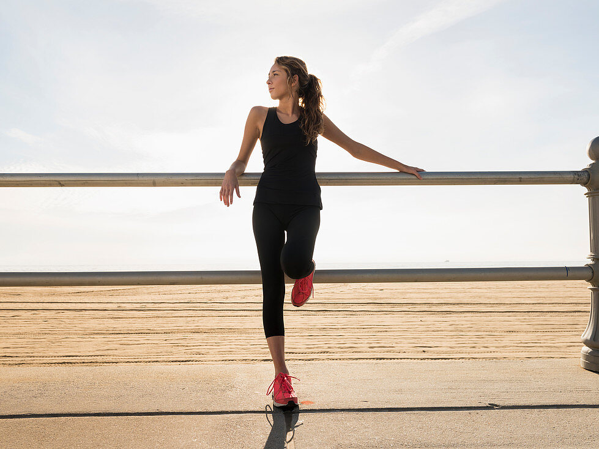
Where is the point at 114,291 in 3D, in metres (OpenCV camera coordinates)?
(-4.33, 1.56, 9.96)

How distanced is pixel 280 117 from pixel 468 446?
1824 millimetres

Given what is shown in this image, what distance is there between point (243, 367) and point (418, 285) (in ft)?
28.7

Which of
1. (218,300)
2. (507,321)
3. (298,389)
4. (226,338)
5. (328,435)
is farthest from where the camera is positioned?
(218,300)

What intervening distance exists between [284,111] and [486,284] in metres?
10.3

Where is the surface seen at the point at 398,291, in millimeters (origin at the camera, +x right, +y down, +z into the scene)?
(2100, 1429, 9297)

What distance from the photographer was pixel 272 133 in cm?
239

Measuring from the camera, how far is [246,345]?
387 centimetres

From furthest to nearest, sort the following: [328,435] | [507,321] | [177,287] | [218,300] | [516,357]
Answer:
[177,287] > [218,300] > [507,321] > [516,357] > [328,435]

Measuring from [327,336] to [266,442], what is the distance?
2.82m

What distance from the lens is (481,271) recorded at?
7.67ft

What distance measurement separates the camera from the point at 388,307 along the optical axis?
667 centimetres

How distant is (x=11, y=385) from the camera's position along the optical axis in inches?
84.2

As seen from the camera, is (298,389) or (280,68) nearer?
(298,389)

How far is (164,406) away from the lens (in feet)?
6.05

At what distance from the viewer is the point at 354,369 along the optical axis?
8.04 feet

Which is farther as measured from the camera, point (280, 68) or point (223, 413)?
point (280, 68)

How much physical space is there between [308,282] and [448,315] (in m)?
4.43

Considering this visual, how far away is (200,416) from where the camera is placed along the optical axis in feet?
5.67

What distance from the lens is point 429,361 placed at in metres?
2.63

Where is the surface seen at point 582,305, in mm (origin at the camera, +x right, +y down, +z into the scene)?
(4512, 1293, 7036)

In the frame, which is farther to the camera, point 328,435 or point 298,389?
point 298,389

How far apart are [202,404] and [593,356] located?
83.5 inches
